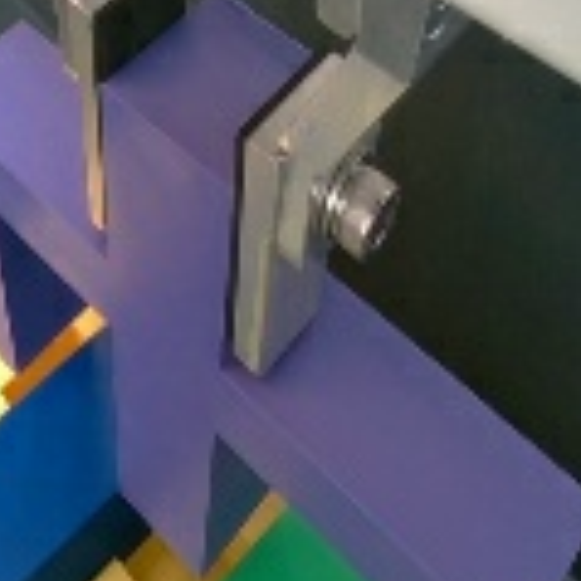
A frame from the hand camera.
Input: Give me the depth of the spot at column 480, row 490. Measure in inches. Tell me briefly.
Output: The spot at column 480, row 490 sits about 5.5 in away.
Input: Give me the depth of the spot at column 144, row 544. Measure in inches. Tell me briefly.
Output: The spot at column 144, row 544 sits about 9.5 in away.
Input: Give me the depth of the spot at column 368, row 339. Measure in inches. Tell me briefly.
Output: The spot at column 368, row 339 sits about 6.1 in away.
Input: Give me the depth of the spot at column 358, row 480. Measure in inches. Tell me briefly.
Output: The spot at column 358, row 480 sits about 5.4 in away.
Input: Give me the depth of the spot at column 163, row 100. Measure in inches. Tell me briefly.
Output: The spot at column 163, row 100 sits about 5.2 in away.
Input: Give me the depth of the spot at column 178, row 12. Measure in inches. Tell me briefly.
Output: The spot at column 178, row 12 sits about 5.7 in away.
